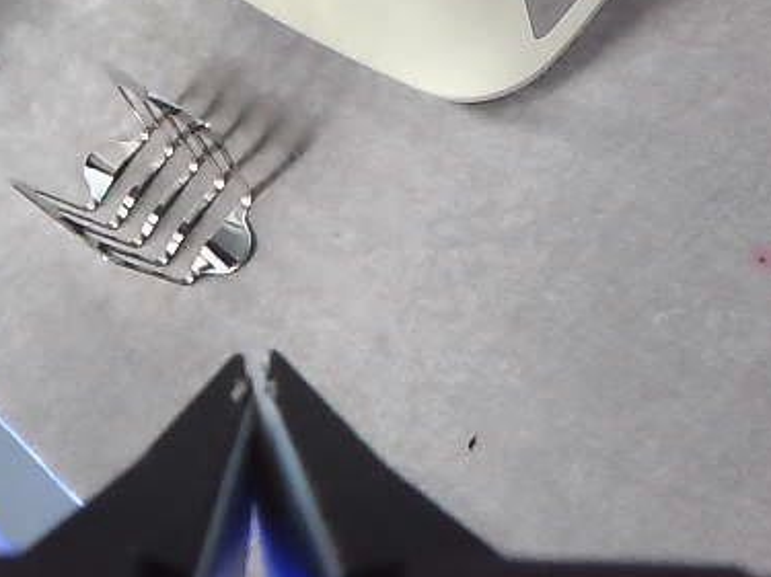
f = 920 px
Operator: Camera view: the rack at (159, 198) left or right of the gripper? Answer in a sentence.
Robot: Horizontally, the rack at (159, 198) is offset from the gripper to the left.
Operator: How far forward until the jaws are level with the rack at (159, 198)? Roughly is fine. Answer in a sentence.
Robot: The fingertips would draw level with the rack at (159, 198) after a forward move of 338 mm.
